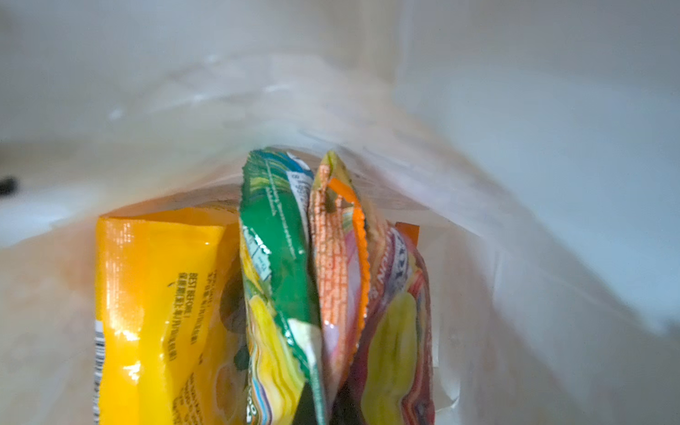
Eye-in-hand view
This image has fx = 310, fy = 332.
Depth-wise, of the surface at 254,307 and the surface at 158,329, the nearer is the surface at 254,307.
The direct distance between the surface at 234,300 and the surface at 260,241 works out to 74 millimeters.
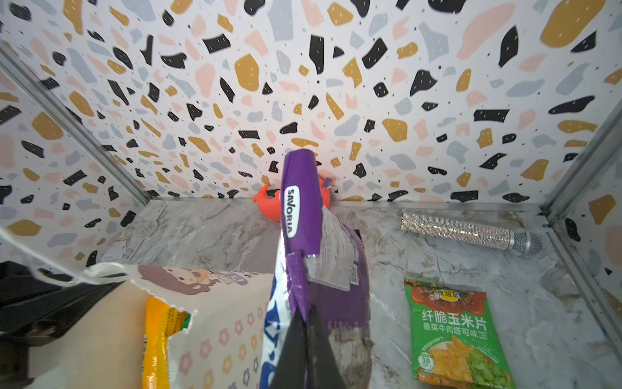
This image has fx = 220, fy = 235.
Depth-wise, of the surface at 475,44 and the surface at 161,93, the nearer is the surface at 475,44.
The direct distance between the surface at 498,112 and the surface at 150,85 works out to 727 millimeters.
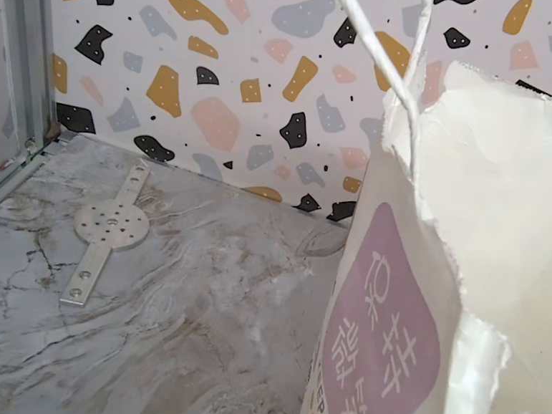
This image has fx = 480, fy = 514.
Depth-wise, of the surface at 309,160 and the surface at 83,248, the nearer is the surface at 83,248.
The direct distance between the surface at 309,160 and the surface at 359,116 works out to 80 millimeters.
